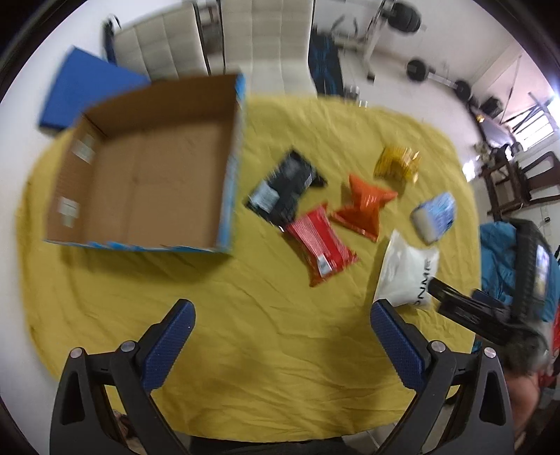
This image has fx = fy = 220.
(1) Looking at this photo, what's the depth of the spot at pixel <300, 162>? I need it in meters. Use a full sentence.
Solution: The distance from the camera to the spot at pixel <300, 162> is 0.322 m.
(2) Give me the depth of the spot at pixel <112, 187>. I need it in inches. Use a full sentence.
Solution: The spot at pixel <112, 187> lies at roughly 11.6 in from the camera.
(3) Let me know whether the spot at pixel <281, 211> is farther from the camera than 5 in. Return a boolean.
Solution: True
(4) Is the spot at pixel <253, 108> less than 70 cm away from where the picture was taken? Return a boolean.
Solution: True
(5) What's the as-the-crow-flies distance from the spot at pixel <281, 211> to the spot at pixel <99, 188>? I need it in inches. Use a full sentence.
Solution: Going straight from the spot at pixel <281, 211> to the spot at pixel <99, 188> covers 13.6 in.
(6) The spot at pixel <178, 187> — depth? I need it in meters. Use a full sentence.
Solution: Measured from the camera, the spot at pixel <178, 187> is 0.303 m away.
